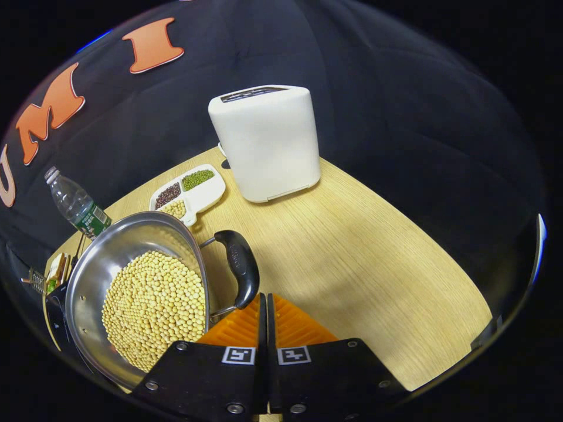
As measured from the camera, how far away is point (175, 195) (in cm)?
30.5

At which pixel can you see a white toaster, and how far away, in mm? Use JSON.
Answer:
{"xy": [266, 140], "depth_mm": 187}

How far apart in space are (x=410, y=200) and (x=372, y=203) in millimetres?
471

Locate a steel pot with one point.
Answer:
[93, 275]

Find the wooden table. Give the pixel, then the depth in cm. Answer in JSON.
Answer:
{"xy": [357, 258], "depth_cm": 17.7}

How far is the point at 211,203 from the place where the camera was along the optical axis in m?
0.27

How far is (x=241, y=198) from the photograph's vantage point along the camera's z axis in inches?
10.99

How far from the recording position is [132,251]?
0.689ft

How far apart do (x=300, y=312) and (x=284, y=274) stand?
0.07m

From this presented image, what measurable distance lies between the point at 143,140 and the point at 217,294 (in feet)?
1.71

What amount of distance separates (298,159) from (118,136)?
519mm

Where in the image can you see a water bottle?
(76, 203)

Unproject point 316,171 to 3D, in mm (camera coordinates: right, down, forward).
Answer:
(46, -58, 237)

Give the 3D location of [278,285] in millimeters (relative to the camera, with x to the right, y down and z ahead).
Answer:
(-2, 83, 171)

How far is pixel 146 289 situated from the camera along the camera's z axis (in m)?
0.17

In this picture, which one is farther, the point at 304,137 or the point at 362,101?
the point at 362,101

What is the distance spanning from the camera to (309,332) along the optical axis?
0.08m

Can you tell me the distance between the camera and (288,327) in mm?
88

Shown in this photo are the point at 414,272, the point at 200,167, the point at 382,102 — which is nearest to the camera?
the point at 414,272

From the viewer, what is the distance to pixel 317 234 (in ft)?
0.69

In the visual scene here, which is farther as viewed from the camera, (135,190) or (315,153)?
(135,190)

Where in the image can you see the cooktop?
(55, 311)
